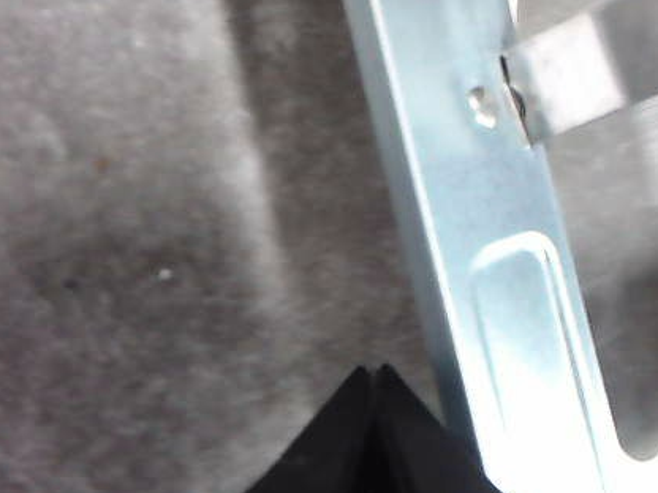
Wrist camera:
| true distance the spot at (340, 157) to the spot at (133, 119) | 4.4 centimeters. |
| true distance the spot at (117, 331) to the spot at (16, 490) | 2.7 centimeters. |
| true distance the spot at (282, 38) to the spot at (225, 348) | 6.2 centimeters. |
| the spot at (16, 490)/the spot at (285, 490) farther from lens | The spot at (16, 490). |
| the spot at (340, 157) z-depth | 15.1 centimeters. |
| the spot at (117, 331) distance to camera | 12.2 centimeters. |
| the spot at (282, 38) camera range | 14.5 centimeters. |
